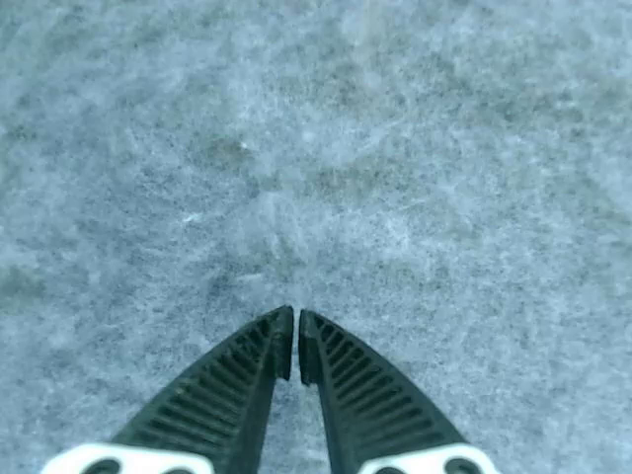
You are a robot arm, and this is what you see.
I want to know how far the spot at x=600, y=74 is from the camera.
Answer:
14.0 centimeters
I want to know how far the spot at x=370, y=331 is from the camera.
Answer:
13.4 centimeters
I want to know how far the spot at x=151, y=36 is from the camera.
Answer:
15.2 centimeters
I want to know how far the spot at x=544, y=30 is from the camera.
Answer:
14.3 centimeters
